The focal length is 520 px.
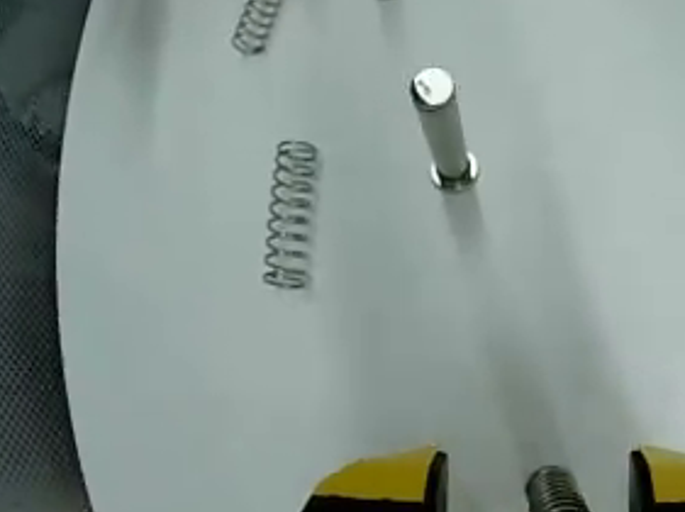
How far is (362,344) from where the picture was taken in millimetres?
175

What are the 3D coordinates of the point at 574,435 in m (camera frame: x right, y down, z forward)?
(0.070, 0.059, 0.146)

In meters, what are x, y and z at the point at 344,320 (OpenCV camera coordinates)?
(0.000, 0.022, 0.179)

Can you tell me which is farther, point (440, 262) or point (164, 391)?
point (164, 391)

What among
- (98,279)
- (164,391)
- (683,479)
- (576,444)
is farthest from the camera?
(98,279)

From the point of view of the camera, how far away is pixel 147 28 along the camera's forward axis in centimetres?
25.5

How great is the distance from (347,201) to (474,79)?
0.221ft

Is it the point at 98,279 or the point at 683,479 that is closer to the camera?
the point at 683,479

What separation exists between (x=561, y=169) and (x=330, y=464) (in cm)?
13.2

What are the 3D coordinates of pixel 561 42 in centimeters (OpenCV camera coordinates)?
(8.3, -8.6, 17.8)

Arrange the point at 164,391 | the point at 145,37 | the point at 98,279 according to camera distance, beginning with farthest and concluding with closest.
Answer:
the point at 145,37 → the point at 98,279 → the point at 164,391

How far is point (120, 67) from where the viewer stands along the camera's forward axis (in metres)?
0.25

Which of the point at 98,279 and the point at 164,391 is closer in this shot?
the point at 164,391

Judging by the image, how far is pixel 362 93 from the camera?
0.652 feet

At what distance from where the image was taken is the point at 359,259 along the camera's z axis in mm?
182

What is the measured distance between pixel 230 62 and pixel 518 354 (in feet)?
0.58

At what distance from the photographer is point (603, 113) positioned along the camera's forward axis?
6.54 inches

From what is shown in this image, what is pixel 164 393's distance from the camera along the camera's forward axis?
0.20 metres

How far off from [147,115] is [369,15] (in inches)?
4.58

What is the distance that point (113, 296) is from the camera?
217 mm

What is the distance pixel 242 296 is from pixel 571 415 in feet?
0.41

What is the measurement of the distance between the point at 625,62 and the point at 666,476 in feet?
0.52

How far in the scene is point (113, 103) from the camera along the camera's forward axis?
9.74 inches
